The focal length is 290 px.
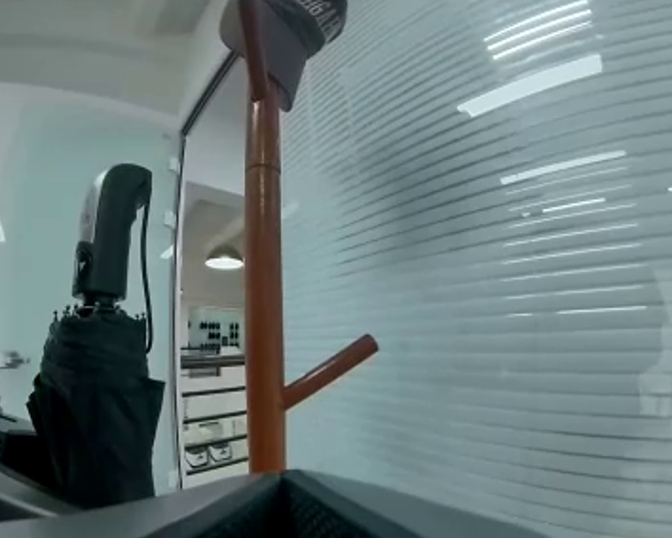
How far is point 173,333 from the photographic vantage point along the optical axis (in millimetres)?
1247

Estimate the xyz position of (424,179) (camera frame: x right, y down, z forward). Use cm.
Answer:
(13.2, -13.4, 43.6)

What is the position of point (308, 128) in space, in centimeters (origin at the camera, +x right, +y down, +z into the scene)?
(-5.5, -32.6, 65.4)

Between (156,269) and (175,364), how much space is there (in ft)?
1.636

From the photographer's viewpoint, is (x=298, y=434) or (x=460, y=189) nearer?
(x=460, y=189)

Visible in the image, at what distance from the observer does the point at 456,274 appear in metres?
0.378

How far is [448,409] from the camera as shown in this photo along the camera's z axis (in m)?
0.340

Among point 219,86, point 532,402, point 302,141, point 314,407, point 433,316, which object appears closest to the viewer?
point 532,402

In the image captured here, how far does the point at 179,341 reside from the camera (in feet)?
4.103

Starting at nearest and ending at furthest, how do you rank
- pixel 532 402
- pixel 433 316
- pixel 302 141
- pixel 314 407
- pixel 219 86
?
1. pixel 532 402
2. pixel 433 316
3. pixel 314 407
4. pixel 302 141
5. pixel 219 86

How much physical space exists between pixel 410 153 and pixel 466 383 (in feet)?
1.133

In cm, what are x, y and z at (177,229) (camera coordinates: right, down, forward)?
(-83.3, -24.3, 140.7)

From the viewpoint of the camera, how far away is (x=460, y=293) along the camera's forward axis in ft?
1.209

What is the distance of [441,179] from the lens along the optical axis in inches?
16.40

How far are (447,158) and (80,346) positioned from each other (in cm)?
46.5

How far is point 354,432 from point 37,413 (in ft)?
1.415

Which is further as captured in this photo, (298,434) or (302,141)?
(302,141)

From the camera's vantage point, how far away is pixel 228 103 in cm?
145.9

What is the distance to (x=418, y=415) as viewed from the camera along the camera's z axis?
365mm

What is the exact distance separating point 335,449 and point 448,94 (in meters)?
0.602

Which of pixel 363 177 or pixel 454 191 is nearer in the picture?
pixel 454 191

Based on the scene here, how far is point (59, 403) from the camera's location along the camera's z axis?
86 mm

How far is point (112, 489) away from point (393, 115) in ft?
1.941
